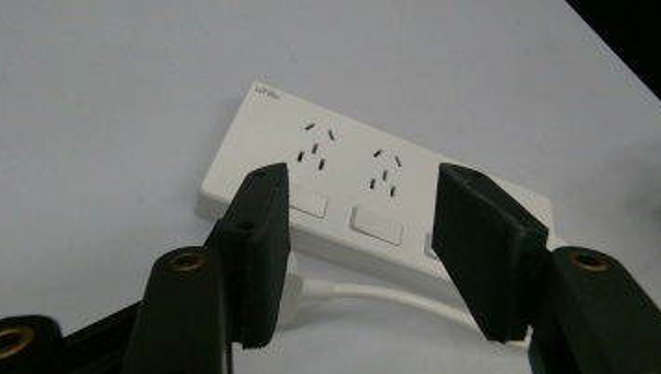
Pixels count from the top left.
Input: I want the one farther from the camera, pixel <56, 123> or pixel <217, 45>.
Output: Pixel <217, 45> sits farther back.
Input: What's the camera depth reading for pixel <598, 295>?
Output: 64 mm or so.
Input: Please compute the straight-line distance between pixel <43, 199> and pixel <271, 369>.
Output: It comes to 138 mm.
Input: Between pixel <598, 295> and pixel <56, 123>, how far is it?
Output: About 252 mm.
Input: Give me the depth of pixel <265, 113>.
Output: About 234 mm from the camera.
